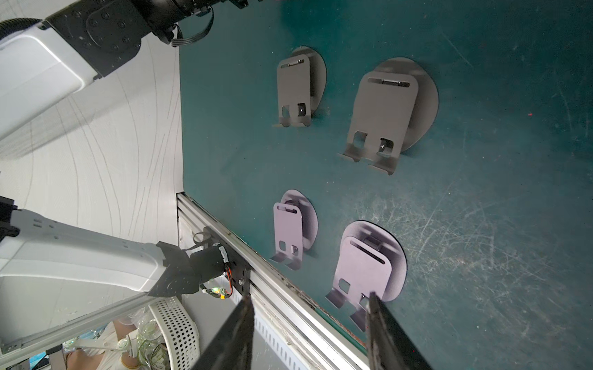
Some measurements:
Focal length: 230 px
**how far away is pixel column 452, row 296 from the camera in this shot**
8.4 inches

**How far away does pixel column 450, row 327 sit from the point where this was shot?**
8.6 inches

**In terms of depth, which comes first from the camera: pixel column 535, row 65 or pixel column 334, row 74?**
pixel column 535, row 65

